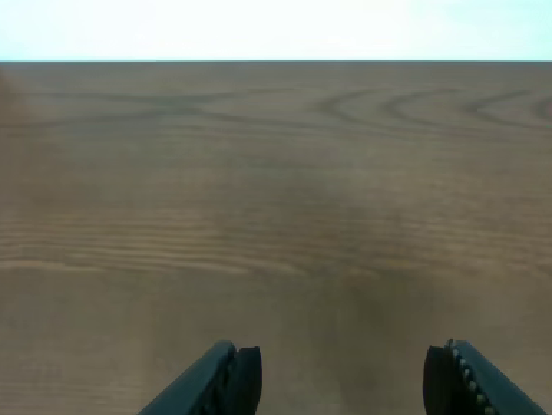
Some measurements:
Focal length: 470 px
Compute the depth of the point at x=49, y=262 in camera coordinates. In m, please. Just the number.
0.545

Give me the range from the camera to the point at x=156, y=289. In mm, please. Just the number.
506

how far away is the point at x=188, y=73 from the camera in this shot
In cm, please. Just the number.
70.3

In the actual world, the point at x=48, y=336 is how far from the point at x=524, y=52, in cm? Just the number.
68.8

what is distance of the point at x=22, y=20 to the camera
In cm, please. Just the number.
70.4

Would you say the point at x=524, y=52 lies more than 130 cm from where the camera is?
No

